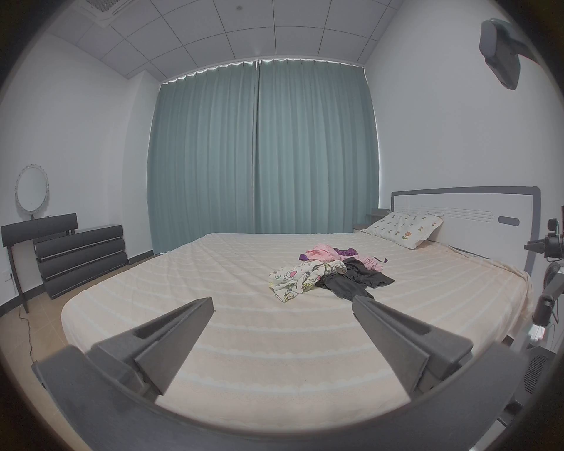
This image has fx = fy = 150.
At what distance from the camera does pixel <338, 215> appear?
185 centimetres
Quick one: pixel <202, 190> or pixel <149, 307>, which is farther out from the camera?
pixel <202, 190>
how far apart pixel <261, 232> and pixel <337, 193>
107 centimetres
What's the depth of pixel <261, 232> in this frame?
188 centimetres
